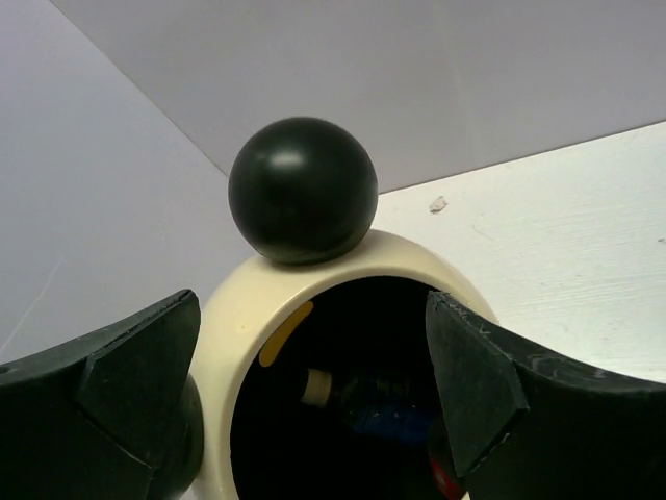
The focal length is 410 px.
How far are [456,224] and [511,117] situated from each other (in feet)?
0.50

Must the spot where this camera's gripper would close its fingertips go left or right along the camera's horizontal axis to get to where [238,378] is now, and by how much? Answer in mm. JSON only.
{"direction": "left", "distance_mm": 34}

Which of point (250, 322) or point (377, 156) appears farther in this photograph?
point (377, 156)

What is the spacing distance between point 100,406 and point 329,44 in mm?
472

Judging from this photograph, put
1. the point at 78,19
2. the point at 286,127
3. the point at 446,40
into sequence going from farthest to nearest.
the point at 78,19, the point at 446,40, the point at 286,127

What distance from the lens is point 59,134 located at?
1.468 feet

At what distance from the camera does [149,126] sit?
1.840 feet

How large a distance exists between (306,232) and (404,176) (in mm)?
474

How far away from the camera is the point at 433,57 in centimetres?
46.7

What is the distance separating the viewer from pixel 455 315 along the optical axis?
0.12 metres

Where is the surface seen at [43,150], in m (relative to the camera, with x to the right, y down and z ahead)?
(-0.300, -0.110, 0.430)

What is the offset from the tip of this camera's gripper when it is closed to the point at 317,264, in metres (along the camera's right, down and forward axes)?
(0.002, -0.012, 0.057)

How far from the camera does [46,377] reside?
2.79 inches

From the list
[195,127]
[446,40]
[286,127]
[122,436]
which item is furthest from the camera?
[195,127]

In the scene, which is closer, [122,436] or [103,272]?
[122,436]

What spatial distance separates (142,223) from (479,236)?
440 mm

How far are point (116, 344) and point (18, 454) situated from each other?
0.03 metres

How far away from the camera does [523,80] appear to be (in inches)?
18.73

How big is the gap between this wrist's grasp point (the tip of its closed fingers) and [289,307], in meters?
0.04

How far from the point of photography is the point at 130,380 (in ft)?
0.32

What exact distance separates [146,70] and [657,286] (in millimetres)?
642

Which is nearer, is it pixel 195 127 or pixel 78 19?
pixel 78 19

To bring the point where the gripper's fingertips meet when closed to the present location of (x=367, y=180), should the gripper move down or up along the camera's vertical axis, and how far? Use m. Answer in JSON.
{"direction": "up", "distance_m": 0.053}

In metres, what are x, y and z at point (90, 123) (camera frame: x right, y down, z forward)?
(-0.280, -0.155, 0.482)

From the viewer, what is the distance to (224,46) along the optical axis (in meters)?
0.48

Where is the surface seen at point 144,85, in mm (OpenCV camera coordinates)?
(-244, -226, 545)

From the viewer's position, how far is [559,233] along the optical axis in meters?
0.49
